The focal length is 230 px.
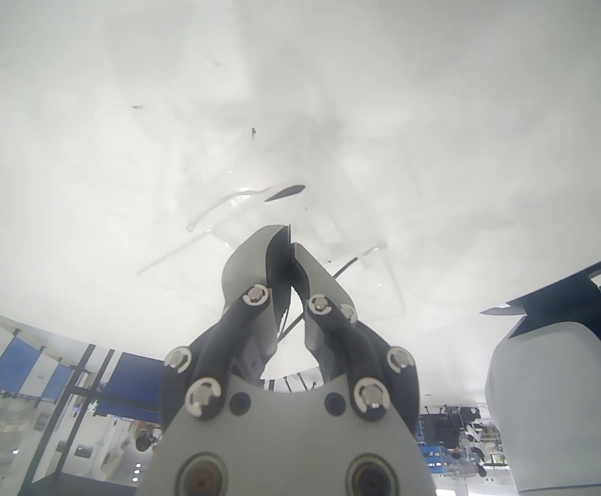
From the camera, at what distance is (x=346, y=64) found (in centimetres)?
7.1

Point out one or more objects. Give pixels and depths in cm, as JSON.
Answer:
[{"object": "counter", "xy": [423, 117], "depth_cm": 8.1}]

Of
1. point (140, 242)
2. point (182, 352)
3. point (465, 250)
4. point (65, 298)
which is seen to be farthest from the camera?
point (65, 298)

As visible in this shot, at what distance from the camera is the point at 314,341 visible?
0.086 meters

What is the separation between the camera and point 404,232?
125mm

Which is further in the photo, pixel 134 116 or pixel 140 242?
pixel 140 242

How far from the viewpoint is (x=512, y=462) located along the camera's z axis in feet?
0.825

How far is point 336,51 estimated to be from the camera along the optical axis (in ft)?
0.226

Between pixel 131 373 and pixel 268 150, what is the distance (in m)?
1.535

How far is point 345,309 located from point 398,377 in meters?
0.028

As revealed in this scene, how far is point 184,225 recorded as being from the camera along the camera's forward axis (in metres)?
0.138

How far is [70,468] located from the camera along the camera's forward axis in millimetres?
3655

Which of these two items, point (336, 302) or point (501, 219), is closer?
point (336, 302)

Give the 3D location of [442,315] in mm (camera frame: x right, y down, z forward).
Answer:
(133, 60, 194)

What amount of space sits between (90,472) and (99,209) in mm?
6921

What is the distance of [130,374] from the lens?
45.01 inches

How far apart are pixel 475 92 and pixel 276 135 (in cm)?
7.3

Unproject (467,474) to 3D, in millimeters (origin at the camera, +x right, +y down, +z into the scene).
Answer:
(2825, 3628, 3166)
